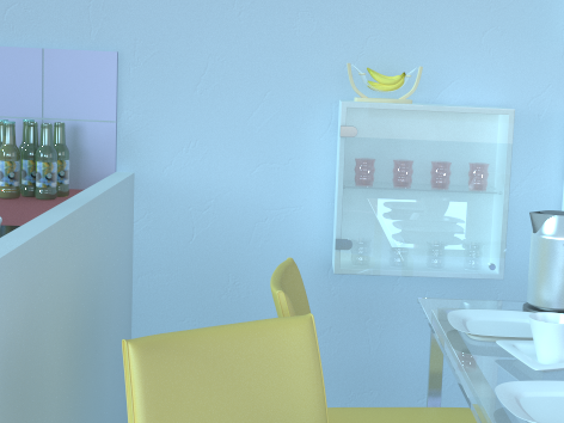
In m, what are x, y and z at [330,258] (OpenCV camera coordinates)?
(0.13, 0.13, 2.93)

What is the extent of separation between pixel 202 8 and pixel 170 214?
56cm

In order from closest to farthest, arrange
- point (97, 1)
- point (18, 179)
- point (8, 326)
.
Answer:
point (8, 326) → point (18, 179) → point (97, 1)

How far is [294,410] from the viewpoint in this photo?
1.70m

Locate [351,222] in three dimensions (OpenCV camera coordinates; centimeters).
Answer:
(18, 3, 275)

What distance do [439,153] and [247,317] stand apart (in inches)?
27.9

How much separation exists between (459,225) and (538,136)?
363 mm

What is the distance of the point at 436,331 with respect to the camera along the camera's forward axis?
2112 mm

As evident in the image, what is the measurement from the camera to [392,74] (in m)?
2.86

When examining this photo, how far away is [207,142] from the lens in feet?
9.49

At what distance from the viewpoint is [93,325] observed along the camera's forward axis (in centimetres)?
240

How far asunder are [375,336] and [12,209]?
106 cm

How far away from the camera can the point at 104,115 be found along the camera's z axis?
287cm

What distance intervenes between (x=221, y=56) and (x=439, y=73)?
1.93 feet

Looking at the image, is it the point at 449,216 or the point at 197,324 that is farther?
the point at 197,324

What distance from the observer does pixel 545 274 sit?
226cm

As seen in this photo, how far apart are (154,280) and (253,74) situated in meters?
0.63

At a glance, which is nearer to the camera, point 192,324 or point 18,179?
point 18,179

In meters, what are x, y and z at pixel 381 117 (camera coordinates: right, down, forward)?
(0.26, -0.24, 2.71)

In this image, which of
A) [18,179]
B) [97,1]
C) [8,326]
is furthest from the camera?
[97,1]

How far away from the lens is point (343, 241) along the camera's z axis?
2.75m

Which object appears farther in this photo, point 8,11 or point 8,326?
point 8,11

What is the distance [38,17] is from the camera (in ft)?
9.37
